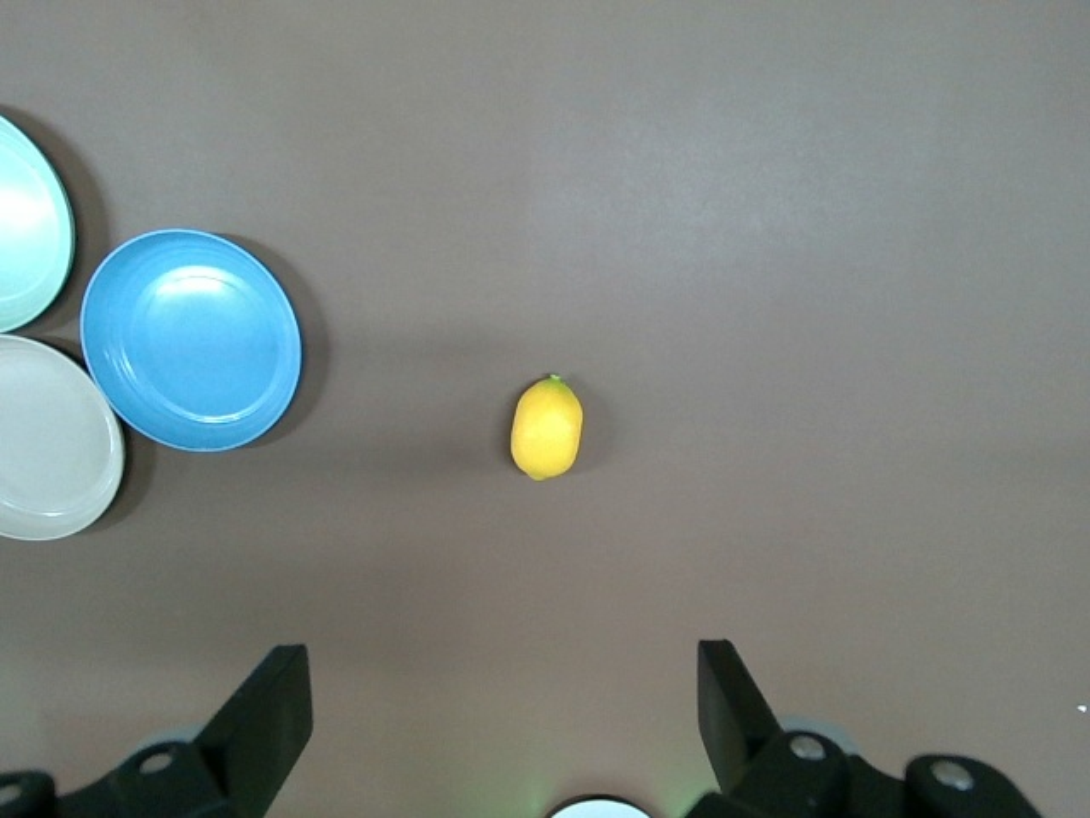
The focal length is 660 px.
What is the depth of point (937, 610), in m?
0.639
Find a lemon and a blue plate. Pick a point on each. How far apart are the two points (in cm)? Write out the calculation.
Lemon: pixel (547, 426), depth ≈ 55.0 cm
Blue plate: pixel (191, 328), depth ≈ 60.1 cm
Gap in the image plane ≈ 33.9 cm
Depth gap = 60.1 - 55.0 = 5.1 cm
Distance = √(gap in the image plane² + depth gap²) = √(33.9² + 5.1²) = 34.3 cm
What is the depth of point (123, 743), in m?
0.722
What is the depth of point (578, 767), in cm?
70.0
